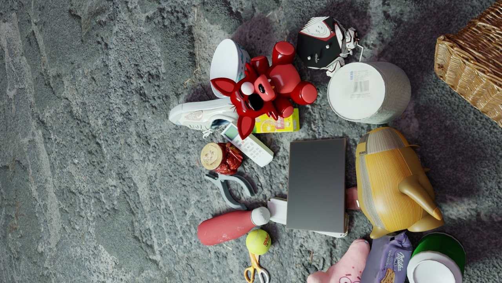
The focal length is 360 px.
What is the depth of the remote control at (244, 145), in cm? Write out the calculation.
Edge pixels: (226, 126), (270, 162)
Physical size parallel to the image plane ≈ 14.4 cm
Size in pixels = √((270 − 226)² + (162 − 126)²) = 57 px
Depth = focal length × physical size ÷ size in pixels = 360 × 14.4 ÷ 57 = 90.9 cm
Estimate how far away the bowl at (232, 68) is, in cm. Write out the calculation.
Edge pixels: (237, 42), (218, 97)
Physical size parallel to the image plane ≈ 14.6 cm
Size in pixels = √((237 − 218)² + (97 − 42)²) = 58 px
Depth = focal length × physical size ÷ size in pixels = 360 × 14.6 ÷ 58 = 90.6 cm
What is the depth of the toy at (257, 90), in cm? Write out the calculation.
Edge pixels: (238, 132), (316, 89)
Physical size parallel to the image plane ≈ 20.2 cm
Size in pixels = √((316 − 238)² + (132 − 89)²) = 89 px
Depth = focal length × physical size ÷ size in pixels = 360 × 20.2 ÷ 89 = 81.7 cm
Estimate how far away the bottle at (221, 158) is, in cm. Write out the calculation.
Edge pixels: (200, 158), (242, 158)
Physical size parallel to the image plane ≈ 11.1 cm
Size in pixels = 242 − 200 = 42 px
Depth = focal length × physical size ÷ size in pixels = 360 × 11.1 ÷ 42 = 95.1 cm
